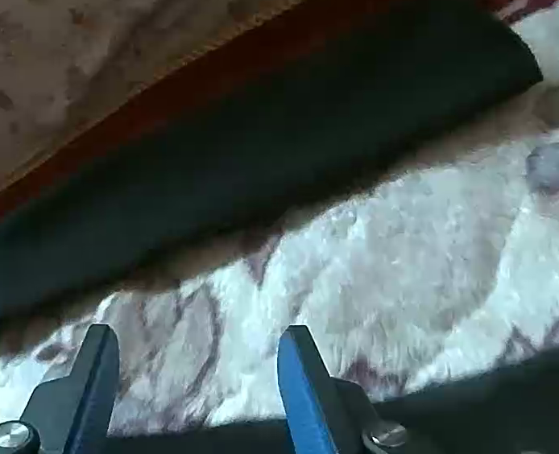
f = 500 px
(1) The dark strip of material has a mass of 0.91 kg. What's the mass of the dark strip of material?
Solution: The dark strip has a mass of 0.91 kg.
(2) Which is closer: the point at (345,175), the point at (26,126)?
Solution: The point at (345,175)
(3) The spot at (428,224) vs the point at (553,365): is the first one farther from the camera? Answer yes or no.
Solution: Yes
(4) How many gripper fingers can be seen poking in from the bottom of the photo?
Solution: Two gripper fingers are visible.
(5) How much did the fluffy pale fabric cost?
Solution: The photo can't tell me that.
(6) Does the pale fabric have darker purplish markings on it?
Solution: Yes, it does.
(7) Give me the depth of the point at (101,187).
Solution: 27.6 centimetres
